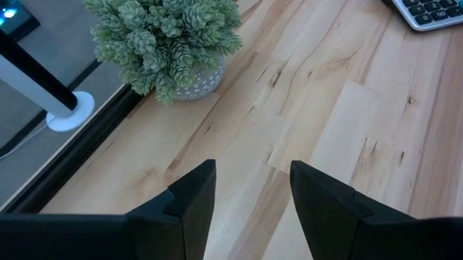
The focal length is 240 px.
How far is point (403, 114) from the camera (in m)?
0.265
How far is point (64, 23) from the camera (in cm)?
215.9
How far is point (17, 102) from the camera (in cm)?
164.1
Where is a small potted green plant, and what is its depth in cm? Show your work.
Pixel: (168, 39)
Edge pixels: (95, 52), (234, 52)
Span in pixels = 234 - 95 = 139 px
Actual span ≈ 13.8 cm
Depth = focal length · actual span / span in pixels = 240 · 13.8 / 139 = 23.8 cm
